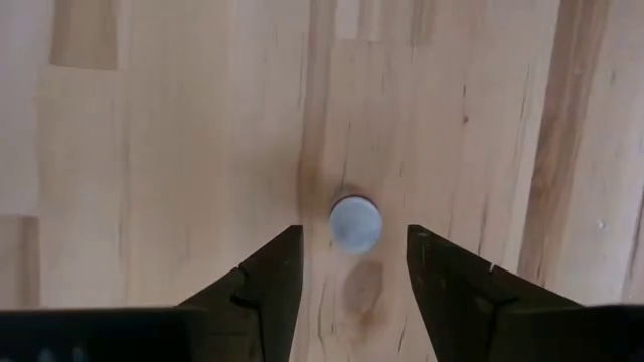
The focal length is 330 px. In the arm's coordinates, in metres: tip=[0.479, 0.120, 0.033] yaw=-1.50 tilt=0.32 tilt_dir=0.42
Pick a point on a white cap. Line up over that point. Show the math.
White cap: pixel (356, 219)
Where the gripper would land: (358, 237)
Offset right in the picture ≈ -0.001 m
Offset up in the picture ≈ 0.007 m
Picture right, in the arm's axes = (cos(yaw), sin(yaw)) = (cos(-1.50), sin(-1.50)) = (0.071, -0.997)
Picture up, in the arm's axes = (-sin(yaw), cos(yaw)) = (0.997, 0.071)
Move = offset right × picture right + offset up × picture up = -0.001 × (0.071, -0.997) + 0.007 × (0.997, 0.071) = (0.007, 0.001) m
New position = tip + move = (0.479, 0.120) + (0.007, 0.001) = (0.486, 0.121) m
Distance to move = √(0.007² + 0.001²) = 0.007 m
Already lined up (within 0.02 m)? 0.007 < 0.02, so yes
